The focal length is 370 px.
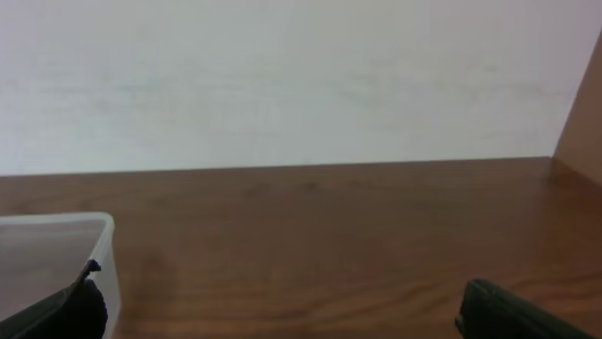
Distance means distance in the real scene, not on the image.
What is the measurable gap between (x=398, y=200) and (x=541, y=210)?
19.5 cm

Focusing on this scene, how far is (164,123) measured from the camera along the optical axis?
58.4 centimetres

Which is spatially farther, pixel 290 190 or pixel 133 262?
pixel 290 190

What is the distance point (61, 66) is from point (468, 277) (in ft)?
1.99

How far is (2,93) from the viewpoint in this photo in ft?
1.75

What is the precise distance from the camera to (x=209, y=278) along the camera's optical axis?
1.282 ft

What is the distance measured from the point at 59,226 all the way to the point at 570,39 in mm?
745

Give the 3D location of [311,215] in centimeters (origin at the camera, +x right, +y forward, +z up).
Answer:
(1.4, 51.0, -6.3)

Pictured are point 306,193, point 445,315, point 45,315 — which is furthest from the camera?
point 306,193

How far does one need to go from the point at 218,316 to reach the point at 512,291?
11.70 inches

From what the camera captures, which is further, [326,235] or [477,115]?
[477,115]

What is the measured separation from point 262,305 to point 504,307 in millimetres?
308

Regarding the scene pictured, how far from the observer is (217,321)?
13.41 inches

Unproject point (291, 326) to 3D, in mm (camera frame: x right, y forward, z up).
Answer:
(-9, 339, -144)

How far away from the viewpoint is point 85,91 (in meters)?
0.55

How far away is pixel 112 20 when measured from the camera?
50.7 centimetres

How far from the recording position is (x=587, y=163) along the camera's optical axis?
0.63 m

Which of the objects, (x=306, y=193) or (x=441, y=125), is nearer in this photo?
(x=306, y=193)

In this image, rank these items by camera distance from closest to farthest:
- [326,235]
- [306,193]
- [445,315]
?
[445,315], [326,235], [306,193]

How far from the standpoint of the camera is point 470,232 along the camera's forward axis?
481 mm

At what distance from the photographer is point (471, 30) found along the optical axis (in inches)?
22.93

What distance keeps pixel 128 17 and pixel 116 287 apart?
37.5cm

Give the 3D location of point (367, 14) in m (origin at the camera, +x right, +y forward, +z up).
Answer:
(0.095, 0.551, 0.226)
